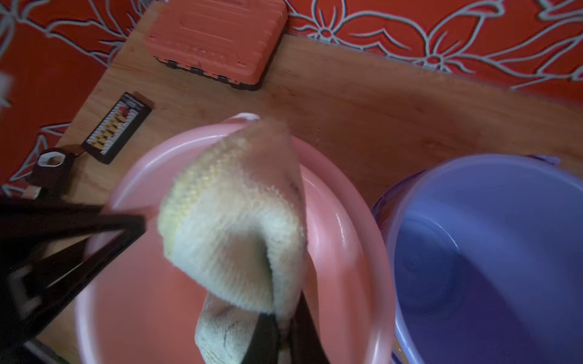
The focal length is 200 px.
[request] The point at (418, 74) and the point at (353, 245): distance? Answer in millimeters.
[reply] 431 millimeters
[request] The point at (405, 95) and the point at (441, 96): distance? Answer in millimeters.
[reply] 69 millimeters
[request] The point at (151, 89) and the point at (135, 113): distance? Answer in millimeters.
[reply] 69 millimeters
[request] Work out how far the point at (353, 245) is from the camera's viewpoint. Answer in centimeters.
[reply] 15.0 centimeters
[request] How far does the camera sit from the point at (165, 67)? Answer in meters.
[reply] 0.490 meters
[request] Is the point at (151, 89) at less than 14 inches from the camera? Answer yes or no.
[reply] no
